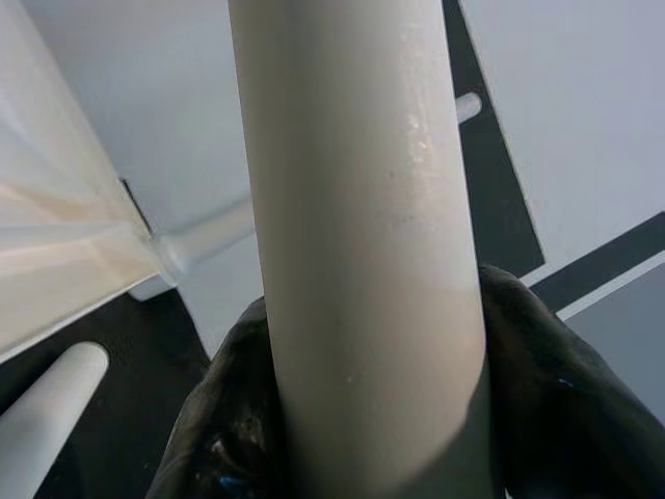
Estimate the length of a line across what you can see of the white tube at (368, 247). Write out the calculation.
Actual span ~ 3.4 cm
Opposite edges: (261, 261), (471, 235)
Span in pixels = sqrt((471 - 261)**2 + (261 - 235)**2) = 212 px
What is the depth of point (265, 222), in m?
0.06
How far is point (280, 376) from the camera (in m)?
0.07
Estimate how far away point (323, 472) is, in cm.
6.1
